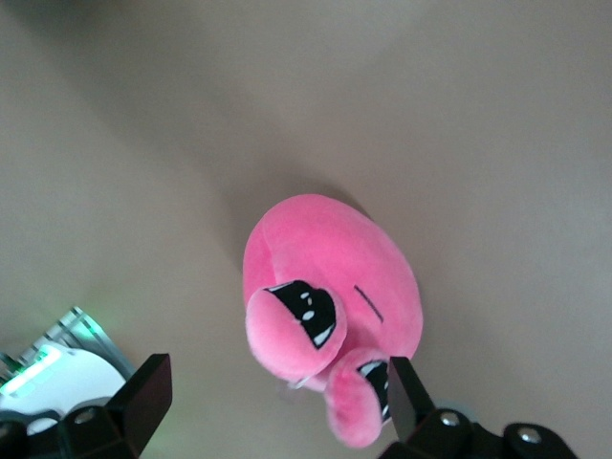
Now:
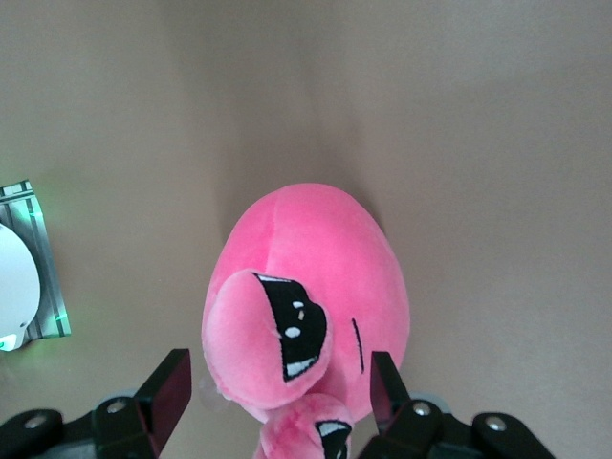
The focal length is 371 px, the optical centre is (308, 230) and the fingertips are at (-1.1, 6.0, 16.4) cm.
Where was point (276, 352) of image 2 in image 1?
[302, 333]
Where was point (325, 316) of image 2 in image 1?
[329, 294]
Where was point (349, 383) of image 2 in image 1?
[375, 333]
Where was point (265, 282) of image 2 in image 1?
[275, 291]
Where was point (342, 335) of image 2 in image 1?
[352, 301]
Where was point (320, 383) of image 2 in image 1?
[352, 342]
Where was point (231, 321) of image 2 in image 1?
[262, 327]
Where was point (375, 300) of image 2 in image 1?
[366, 265]
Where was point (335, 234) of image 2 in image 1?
[314, 231]
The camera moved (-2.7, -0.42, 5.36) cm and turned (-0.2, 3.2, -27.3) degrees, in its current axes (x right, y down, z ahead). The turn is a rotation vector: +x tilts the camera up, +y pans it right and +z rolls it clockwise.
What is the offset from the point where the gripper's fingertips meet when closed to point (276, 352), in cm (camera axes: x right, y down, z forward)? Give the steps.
Same point in image 1: (302, 333)
Lens distortion: small
Without the rotation = (302, 333) rotated by (0.2, -3.2, 27.3) degrees = (235, 313)
Parallax in x = 235 - 276 = -41 px
Pixels from centre = 235 - 308 = -73 px
Depth = (focal length × move right - pixels from centre × move ahead) / parallax = (371 × (-2.7) - (-73) × 5.36) / (-41) = (-1001.7 - (-391.28)) / (-41) = -610.42 / (-41) = 14.9 cm
Right of the camera = (x - centre x) × depth / focal length = (276 - 308) × 14.9 / 371 = -1.3 cm
Down from the camera = (y - centre y) × depth / focal length = (352 - 230) × 14.9 / 371 = 4.9 cm
Offset = (right, down, depth) - fingertips = (-1.3, 4.9, 14.9) - (-1.1, 6.0, 16.4) = (-0.2, -1.1, -1.5) cm
Between the fingers? maybe
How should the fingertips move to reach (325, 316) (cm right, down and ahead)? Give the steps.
Same point in image 1: (329, 294)
Lens distortion: small
Without the rotation = (329, 294) rotated by (0.2, -3.2, 27.3) degrees = (278, 290)
Parallax in x = 278 - 325 = -47 px
Pixels from centre = 278 - 308 = -30 px
Depth = (focal length × move right - pixels from centre × move ahead) / parallax = (371 × (-2.7) - (-30) × 5.36) / (-47) = (-1001.7 - (-160.8)) / (-47) = -840.9 / (-47) = 17.9 cm
Right of the camera = (x - centre x) × depth / focal length = (325 - 308) × 17.9 / 371 = 0.8 cm
Down from the camera = (y - centre y) × depth / focal length = (316 - 230) × 17.9 / 371 = 4.1 cm
Offset = (right, down, depth) - fingertips = (0.8, 4.1, 17.9) - (-1.1, 6.0, 16.4) = (1.9, -1.9, 1.5) cm
Between the fingers? no
